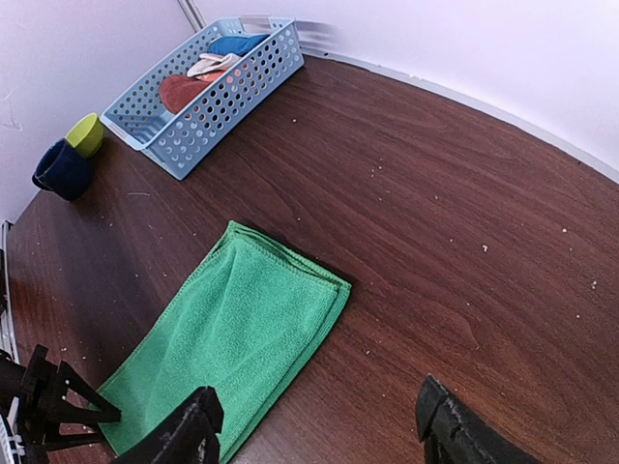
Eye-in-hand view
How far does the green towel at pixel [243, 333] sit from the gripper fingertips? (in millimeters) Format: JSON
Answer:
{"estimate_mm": 197}
